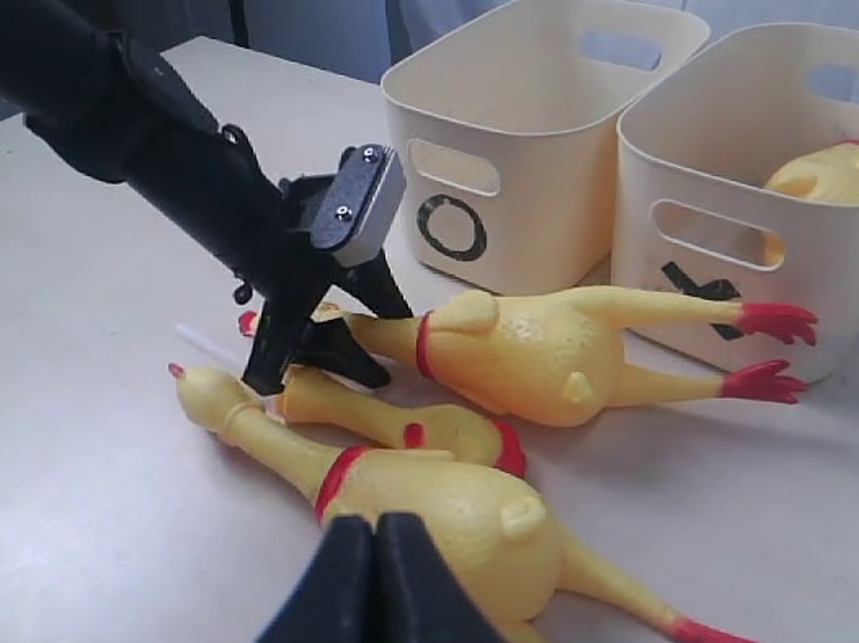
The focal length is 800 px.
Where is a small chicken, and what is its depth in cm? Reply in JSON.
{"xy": [542, 359], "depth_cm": 46.2}
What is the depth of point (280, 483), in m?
0.501
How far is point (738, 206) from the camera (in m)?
0.450
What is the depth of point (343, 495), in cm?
42.5
